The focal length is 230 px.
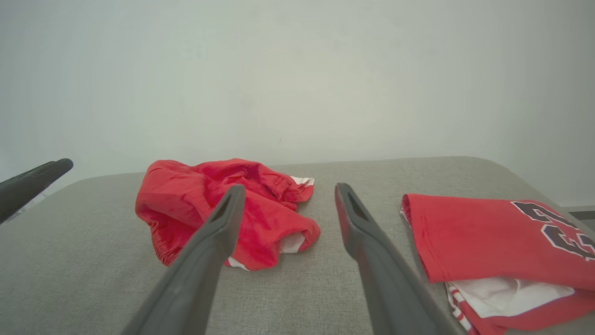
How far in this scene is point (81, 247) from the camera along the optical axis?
330mm

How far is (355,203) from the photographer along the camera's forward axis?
0.313ft

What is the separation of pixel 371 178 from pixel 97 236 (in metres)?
0.47

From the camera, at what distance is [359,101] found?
59.4 centimetres

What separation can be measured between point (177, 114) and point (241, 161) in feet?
1.51

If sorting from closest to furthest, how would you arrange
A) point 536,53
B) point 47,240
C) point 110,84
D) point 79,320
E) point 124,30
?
point 79,320 → point 47,240 → point 536,53 → point 124,30 → point 110,84

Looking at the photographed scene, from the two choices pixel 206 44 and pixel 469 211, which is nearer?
pixel 469 211

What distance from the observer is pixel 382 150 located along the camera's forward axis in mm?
651

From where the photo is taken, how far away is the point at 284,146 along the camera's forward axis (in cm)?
67.3

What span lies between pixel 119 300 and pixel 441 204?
407 millimetres

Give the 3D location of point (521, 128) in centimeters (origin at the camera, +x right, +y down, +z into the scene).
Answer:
(59.5, -14.6, 58.1)

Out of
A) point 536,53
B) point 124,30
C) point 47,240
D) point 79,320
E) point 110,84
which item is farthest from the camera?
point 110,84

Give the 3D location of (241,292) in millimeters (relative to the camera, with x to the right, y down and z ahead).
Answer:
(-64, 121, 250)

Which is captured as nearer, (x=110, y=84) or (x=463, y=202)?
(x=463, y=202)

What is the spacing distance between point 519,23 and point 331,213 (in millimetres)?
618

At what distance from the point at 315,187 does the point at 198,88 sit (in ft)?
1.50

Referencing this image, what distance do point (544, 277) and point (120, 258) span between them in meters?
0.48

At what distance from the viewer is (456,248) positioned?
0.780ft

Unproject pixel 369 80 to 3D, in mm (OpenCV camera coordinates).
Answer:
(178, -259, 569)

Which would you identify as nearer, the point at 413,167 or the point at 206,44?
the point at 413,167

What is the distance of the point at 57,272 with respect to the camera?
11.63 inches

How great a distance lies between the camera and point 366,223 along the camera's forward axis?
8.6cm

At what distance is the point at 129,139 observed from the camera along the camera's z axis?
2.335 ft
